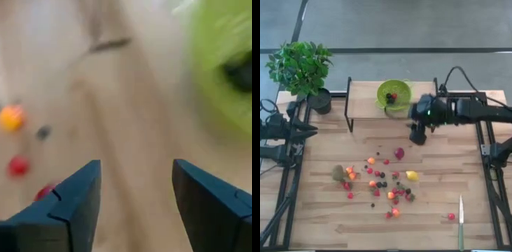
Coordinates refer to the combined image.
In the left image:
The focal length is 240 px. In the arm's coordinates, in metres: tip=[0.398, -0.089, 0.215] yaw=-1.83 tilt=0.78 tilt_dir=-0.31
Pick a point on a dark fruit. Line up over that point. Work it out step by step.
Dark fruit: at (247, 70)
Spot straight below the gripper: (117, 216)
Gap right in the image ≈ 0.105 m
Gap up in the image ≈ 0.108 m
Image right, in the arm's axes = (cos(yaw), sin(yaw)) = (cos(-1.83), sin(-1.83)) = (-0.256, -0.967)
Image up, in the arm's axes = (-sin(yaw), cos(yaw)) = (0.967, -0.256)
Move = gap right × image right + gap up × image up = 0.105 × (-0.256, -0.967) + 0.108 × (0.967, -0.256) = (0.078, -0.129) m
Target = tip + move = (0.398, -0.089) + (0.078, -0.129) = (0.476, -0.218) m
Length of the move = √(0.078² + (-0.129)²) = 0.151 m
Lined up before the move (within 0.02 m)? 0.151 ≥ 0.02, so no
